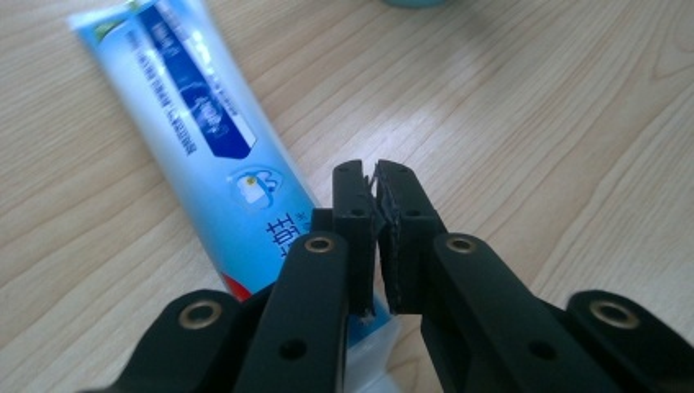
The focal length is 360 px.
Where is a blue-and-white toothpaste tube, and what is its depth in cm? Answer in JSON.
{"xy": [153, 41], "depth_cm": 13.9}
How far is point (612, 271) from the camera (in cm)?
13.6
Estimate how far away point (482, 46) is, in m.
0.178
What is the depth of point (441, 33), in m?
0.179
